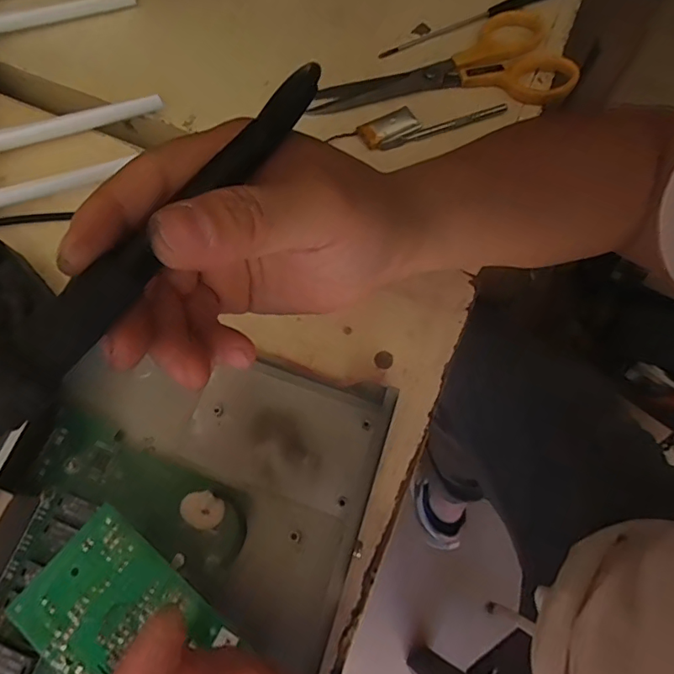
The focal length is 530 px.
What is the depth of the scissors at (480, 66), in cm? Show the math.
Opposite edges: (319, 90), (580, 78)
Real span across the view ≈ 19.4 cm
Span in the image = √((580 − 319)² + (90 − 78)²) = 261 px
Distance from the camera = focal length × real span / span in the image = 530 × 19.4 / 261 = 39.4 cm
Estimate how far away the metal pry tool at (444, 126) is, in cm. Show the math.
Opposite edges: (378, 147), (507, 107)
Real span across the view ≈ 9.4 cm
Span in the image = √((507 − 378)² + (147 − 107)²) = 135 px
Distance from the camera = focal length × real span / span in the image = 530 × 9.4 / 135 = 36.9 cm
